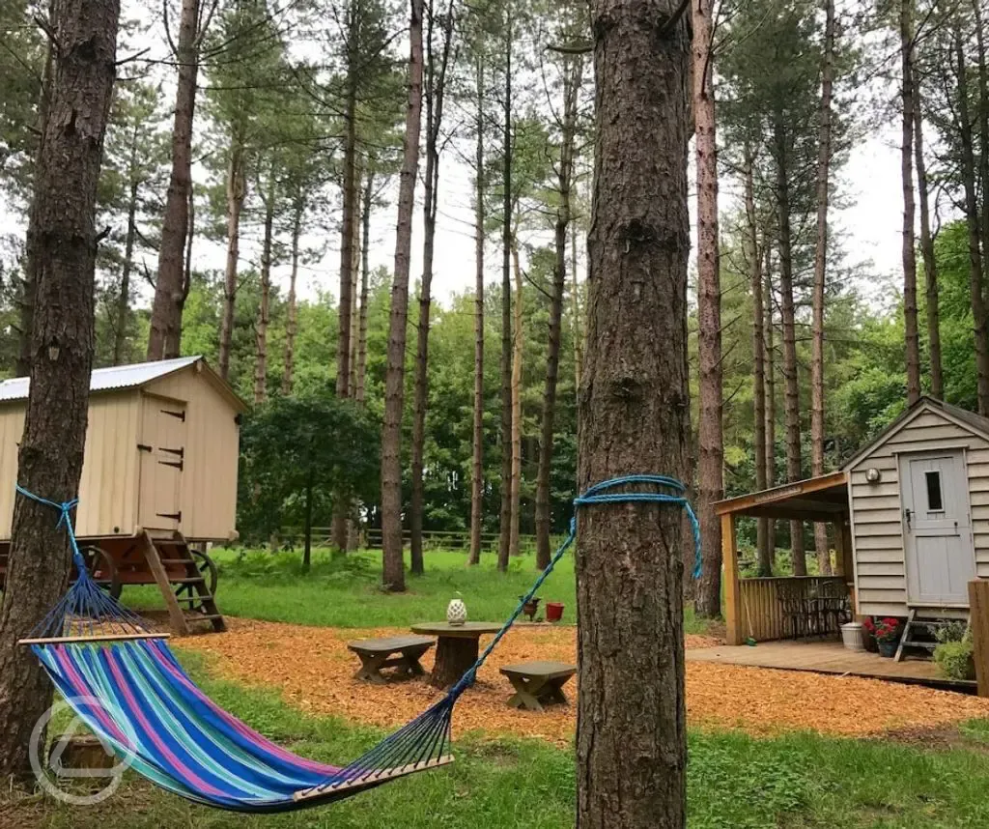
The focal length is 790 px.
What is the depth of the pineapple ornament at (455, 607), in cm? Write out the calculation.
Edges: (457, 593), (457, 624)
True span ≈ 24.5 cm
Apparent span = 624 − 593 = 31 px
Distance = focal length × true span / apparent span = 790 × 24.5 / 31 = 624.4 cm
